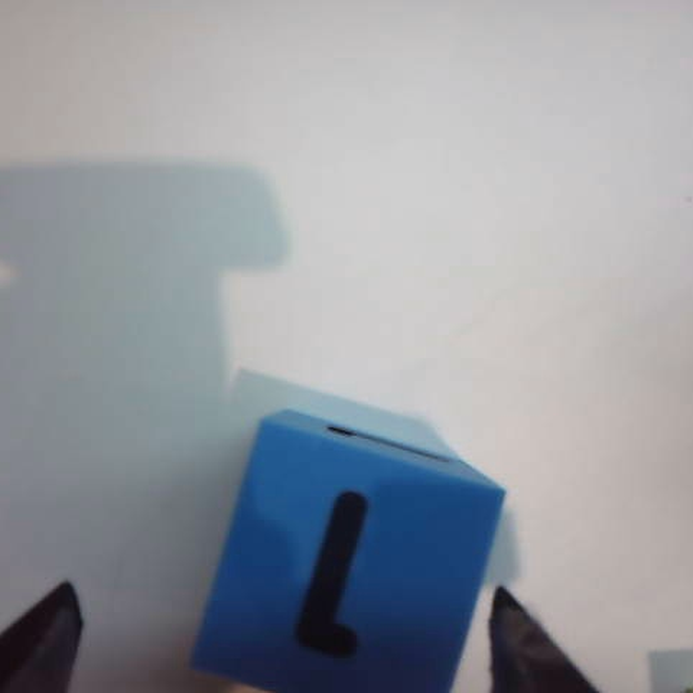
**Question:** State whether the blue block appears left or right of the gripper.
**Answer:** right

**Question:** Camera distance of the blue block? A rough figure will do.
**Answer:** 0.13 m

